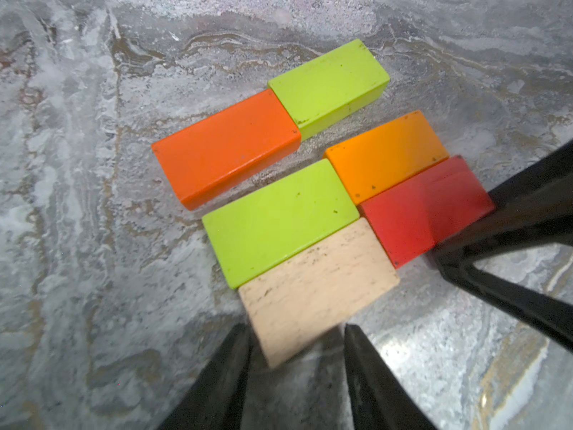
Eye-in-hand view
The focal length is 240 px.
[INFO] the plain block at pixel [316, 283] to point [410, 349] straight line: 4.9 cm
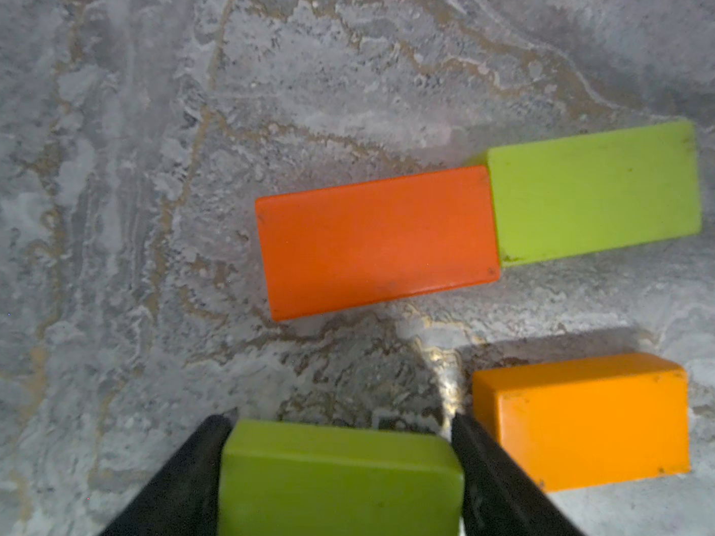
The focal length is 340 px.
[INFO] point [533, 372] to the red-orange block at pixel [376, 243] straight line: 5.7 cm
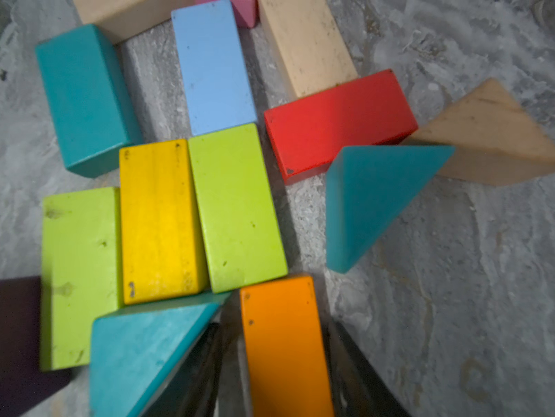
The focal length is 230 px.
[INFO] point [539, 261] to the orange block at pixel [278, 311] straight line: 11.2 cm
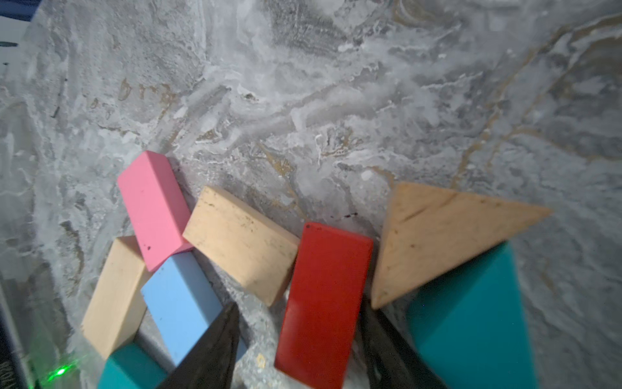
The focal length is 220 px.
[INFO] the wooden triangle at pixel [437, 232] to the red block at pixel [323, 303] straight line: 4.4 cm
